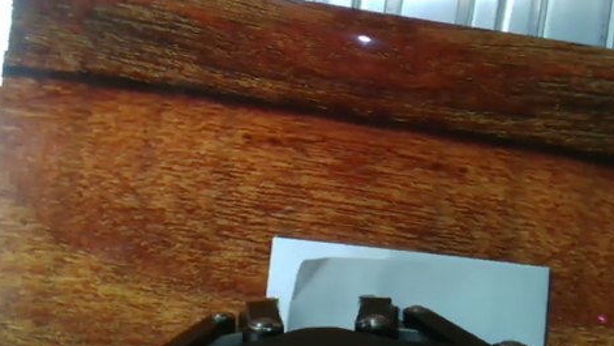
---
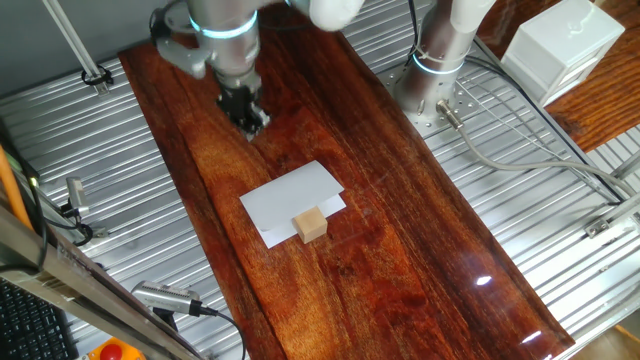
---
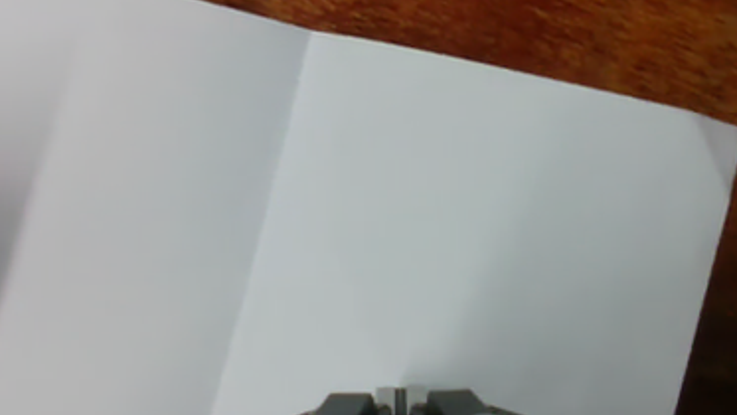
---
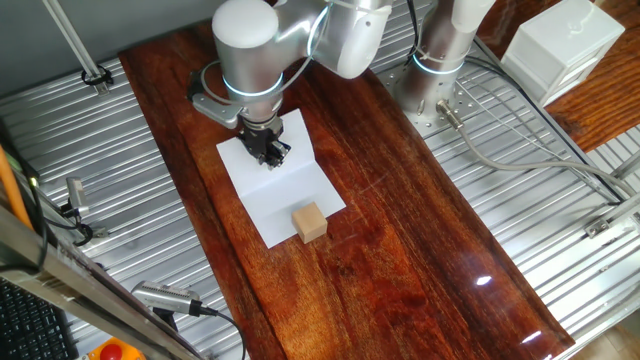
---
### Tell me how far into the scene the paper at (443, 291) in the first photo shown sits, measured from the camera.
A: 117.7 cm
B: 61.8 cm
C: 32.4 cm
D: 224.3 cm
C

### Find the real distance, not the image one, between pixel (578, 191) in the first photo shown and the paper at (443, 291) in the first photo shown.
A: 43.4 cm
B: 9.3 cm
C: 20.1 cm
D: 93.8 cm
B

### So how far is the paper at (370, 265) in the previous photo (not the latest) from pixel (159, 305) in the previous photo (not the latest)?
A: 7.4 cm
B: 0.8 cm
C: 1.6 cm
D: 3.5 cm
A

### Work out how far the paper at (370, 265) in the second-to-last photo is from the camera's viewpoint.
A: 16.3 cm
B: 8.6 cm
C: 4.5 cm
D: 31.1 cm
D

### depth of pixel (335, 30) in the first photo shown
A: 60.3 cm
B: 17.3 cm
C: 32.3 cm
C

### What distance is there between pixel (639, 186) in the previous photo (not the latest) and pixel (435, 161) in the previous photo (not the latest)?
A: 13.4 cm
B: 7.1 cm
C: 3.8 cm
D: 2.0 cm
B

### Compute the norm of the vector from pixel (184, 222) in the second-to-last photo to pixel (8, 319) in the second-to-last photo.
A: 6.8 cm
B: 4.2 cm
A

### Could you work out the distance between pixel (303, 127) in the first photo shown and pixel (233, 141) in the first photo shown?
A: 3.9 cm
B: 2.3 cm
A

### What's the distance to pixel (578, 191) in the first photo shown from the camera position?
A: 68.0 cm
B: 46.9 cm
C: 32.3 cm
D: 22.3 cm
C

